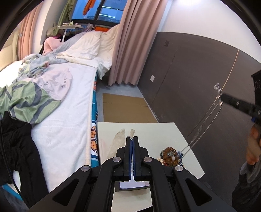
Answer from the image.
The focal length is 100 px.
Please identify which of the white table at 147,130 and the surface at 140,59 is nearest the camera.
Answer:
the white table at 147,130
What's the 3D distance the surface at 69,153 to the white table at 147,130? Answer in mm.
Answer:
approx. 345 mm
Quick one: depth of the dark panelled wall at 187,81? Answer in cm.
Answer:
approx. 87.1 cm
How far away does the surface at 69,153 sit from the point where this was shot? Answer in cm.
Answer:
approx. 26.1 cm
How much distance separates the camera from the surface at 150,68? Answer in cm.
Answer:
approx. 154.2 cm
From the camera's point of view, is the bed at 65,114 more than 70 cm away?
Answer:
nope
